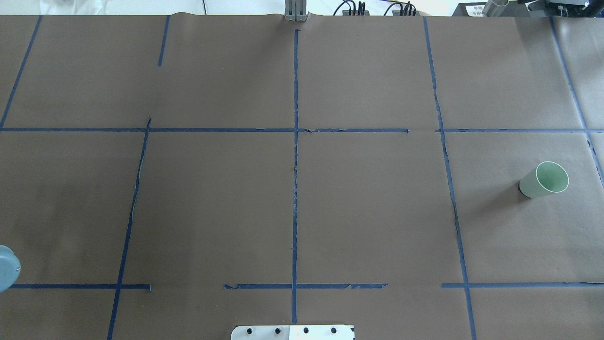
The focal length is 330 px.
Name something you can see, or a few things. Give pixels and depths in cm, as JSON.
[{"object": "aluminium frame post", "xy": [295, 10], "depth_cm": 99.4}, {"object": "metal cup", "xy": [494, 8], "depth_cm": 107.5}]
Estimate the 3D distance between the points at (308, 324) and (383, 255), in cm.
23.3
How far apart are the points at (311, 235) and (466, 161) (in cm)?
45.4
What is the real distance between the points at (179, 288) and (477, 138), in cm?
85.1
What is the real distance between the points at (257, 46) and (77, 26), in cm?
57.1
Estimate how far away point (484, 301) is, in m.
0.748
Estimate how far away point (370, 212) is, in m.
0.819
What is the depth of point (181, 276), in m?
0.759
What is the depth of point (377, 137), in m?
0.892
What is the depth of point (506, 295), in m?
0.757
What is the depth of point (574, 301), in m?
0.753
